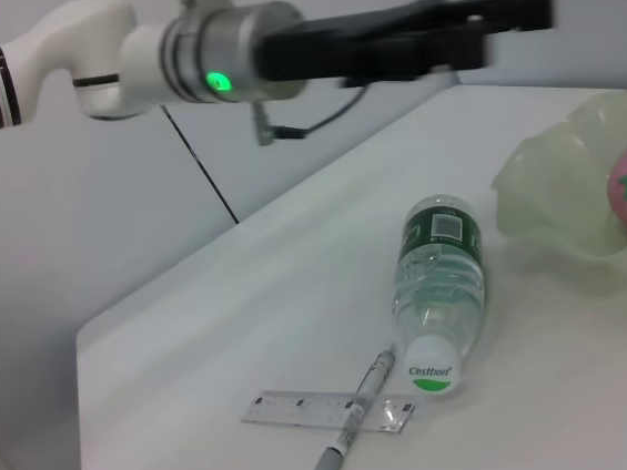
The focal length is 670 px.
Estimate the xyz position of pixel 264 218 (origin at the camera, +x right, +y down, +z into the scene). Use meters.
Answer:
(-0.062, -0.020, 0.848)

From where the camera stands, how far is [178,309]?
0.737 meters

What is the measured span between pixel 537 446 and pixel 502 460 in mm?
20

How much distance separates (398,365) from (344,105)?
0.519 metres

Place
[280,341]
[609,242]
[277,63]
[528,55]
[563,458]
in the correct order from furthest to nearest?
[528,55], [280,341], [609,242], [277,63], [563,458]

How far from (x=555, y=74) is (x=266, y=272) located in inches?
15.16

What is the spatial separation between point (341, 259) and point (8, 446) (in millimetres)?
530

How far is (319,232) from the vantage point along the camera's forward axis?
2.378 feet

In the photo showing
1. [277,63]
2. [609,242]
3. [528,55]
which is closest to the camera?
[277,63]

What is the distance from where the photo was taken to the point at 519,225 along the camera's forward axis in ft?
1.442

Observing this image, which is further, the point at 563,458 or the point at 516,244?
the point at 516,244

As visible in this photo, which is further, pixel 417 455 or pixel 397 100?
pixel 397 100

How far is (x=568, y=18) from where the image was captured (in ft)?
2.213

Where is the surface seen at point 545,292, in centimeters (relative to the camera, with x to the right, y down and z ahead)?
(15.5, 3.8, 44.8)

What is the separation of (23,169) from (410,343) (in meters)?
0.573

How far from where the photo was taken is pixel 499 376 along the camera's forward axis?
0.402m

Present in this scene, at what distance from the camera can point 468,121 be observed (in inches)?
30.95

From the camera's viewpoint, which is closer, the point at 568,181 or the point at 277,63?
the point at 277,63

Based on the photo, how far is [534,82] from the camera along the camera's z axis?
783 mm

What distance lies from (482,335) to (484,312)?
24 millimetres

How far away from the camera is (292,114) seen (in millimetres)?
888

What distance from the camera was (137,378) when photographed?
2.110 ft

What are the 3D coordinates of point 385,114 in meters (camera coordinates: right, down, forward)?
(0.100, -0.167, 0.925)
